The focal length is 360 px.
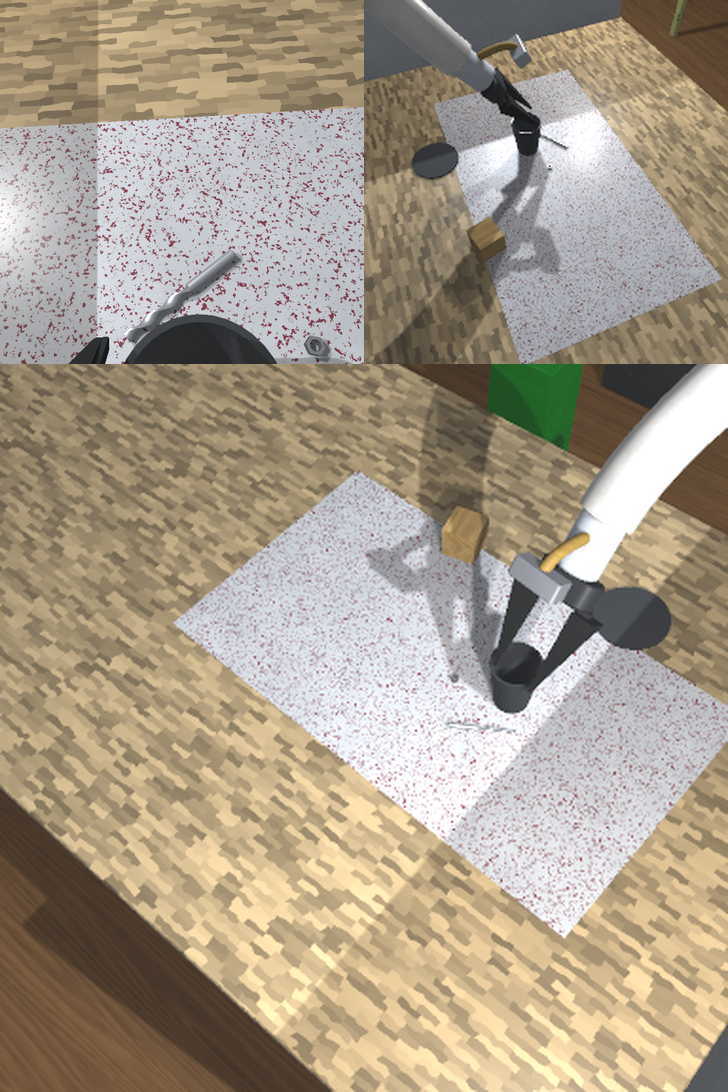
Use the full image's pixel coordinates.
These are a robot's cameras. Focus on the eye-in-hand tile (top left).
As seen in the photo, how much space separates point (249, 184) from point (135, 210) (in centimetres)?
8.7

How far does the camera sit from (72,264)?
0.778ft

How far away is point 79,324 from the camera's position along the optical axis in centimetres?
21.8

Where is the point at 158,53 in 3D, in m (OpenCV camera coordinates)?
(-0.022, -0.123, 0.345)

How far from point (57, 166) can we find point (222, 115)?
5.53 inches

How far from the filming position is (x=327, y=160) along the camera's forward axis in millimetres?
281

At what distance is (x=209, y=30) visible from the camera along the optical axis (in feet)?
1.191

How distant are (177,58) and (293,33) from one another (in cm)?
12.1

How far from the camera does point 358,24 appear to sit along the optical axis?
369 mm

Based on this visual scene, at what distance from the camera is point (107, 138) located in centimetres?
29.1

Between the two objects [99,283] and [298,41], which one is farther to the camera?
[298,41]

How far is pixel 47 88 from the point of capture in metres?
0.321

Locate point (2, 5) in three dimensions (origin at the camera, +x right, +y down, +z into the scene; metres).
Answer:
(-0.193, -0.189, 0.384)

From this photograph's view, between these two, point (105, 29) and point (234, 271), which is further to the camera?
point (105, 29)

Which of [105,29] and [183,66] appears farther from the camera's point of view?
[105,29]

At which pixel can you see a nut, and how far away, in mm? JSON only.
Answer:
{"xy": [320, 346], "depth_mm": 209}

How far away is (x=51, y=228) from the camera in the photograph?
25.0 cm

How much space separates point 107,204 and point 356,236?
0.175m
